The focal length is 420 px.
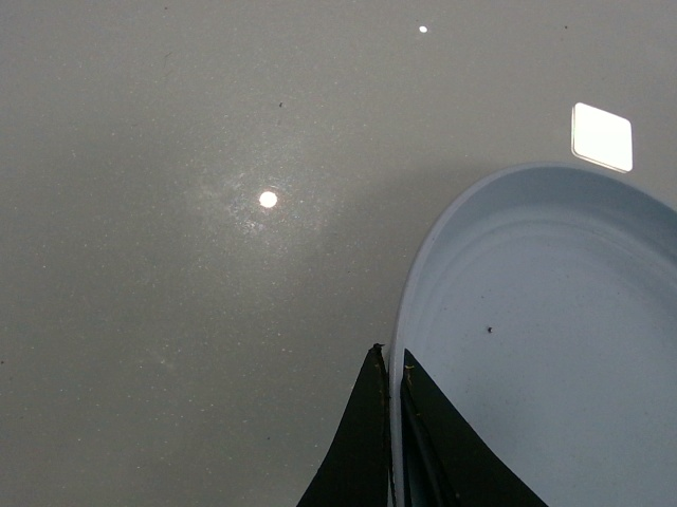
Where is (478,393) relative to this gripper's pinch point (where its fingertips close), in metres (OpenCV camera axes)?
(0.033, 0.019, 0.025)

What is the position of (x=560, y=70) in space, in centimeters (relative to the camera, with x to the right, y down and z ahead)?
(12.2, -10.4, 23.0)

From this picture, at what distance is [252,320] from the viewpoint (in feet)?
0.490

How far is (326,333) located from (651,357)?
0.394ft

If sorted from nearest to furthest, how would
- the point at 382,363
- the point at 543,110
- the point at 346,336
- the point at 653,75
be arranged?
the point at 382,363
the point at 346,336
the point at 543,110
the point at 653,75

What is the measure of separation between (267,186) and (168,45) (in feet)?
0.270

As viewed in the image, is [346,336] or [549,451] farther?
[346,336]

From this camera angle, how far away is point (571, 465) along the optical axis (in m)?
0.127

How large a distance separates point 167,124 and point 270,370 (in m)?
0.108

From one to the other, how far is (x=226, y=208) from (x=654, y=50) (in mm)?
273

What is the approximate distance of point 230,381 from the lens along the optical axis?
141mm

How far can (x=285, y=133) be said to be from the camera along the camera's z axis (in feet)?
0.590

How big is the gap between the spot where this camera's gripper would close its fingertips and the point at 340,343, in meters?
0.049

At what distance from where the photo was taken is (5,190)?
0.496ft

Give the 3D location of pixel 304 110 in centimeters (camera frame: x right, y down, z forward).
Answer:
(-1.5, -6.6, 18.6)

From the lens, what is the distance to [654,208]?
0.162m

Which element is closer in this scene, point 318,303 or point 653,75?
point 318,303

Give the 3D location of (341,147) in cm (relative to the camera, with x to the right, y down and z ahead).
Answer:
(0.1, -4.9, 18.2)

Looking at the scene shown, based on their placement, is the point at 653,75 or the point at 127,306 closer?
the point at 127,306

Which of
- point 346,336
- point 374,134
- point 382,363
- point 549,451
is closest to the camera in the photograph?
point 382,363

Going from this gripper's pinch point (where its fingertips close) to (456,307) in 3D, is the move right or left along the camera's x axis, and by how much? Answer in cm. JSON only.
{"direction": "right", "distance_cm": 2.9}

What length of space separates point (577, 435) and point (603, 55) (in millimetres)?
221

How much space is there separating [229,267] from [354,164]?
69 mm

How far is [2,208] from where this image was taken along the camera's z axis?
14.9 cm

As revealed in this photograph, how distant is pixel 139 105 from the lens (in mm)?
173

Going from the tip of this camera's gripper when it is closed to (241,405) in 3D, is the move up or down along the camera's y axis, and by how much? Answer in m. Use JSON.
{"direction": "down", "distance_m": 0.027}

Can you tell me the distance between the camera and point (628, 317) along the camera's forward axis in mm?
160
